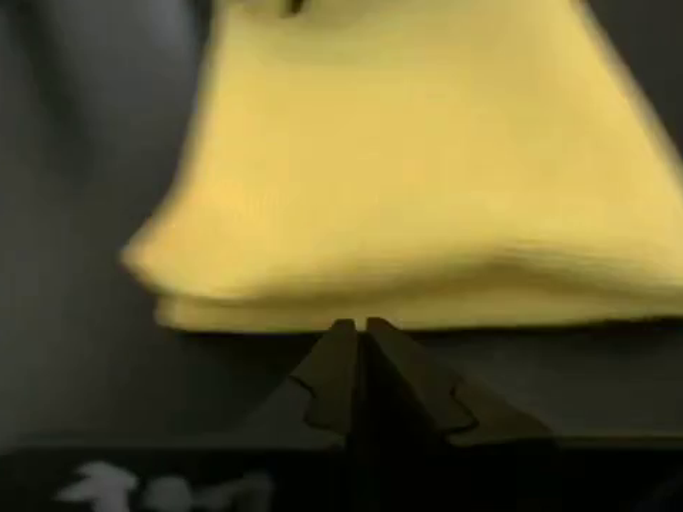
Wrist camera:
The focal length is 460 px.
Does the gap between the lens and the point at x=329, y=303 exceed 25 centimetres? No
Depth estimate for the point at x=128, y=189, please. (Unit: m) 0.18 metres.
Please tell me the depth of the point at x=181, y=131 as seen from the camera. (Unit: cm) Maybe 20 centimetres.
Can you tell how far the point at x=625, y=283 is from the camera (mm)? That's 124 millimetres.
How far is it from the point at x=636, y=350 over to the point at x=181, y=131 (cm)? approx 18 centimetres
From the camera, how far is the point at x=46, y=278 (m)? 0.16 metres, roughly.
